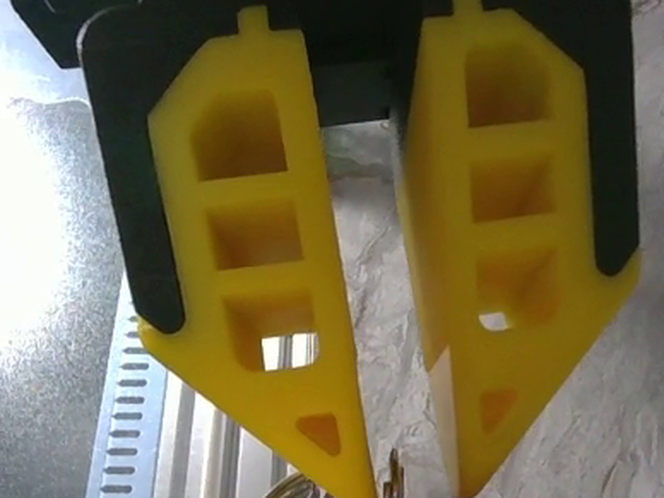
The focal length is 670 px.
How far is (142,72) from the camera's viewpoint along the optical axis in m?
0.082

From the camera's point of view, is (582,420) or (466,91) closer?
(466,91)

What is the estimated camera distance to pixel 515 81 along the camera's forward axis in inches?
3.37

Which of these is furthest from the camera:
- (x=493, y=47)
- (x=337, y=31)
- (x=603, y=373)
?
(x=603, y=373)

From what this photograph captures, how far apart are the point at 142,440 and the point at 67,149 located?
0.232 meters

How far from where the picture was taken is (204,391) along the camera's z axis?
8.4cm

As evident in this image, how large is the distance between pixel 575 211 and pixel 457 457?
0.118ft

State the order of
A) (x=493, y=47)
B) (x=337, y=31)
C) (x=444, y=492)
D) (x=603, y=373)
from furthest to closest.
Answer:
(x=603, y=373)
(x=444, y=492)
(x=337, y=31)
(x=493, y=47)

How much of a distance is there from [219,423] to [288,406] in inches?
13.65

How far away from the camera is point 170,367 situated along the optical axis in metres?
0.085

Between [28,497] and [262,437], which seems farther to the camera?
[28,497]

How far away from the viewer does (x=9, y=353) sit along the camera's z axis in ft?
1.455

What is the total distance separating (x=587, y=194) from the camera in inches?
3.27

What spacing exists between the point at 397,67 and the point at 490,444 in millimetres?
63

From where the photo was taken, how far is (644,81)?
519 mm

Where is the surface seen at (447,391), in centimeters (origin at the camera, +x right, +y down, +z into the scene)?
(1.6, 2.0, 9.0)

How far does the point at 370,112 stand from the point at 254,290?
0.065 meters

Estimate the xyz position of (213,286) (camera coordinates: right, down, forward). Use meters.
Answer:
(-0.015, 0.005, 0.084)

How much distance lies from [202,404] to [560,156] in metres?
0.370

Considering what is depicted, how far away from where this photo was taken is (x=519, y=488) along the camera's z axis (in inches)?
14.99

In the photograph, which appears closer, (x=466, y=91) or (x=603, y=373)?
(x=466, y=91)

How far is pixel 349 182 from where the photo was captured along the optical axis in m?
0.489

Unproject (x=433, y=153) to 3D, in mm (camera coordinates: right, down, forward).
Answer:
(13, -12, 85)
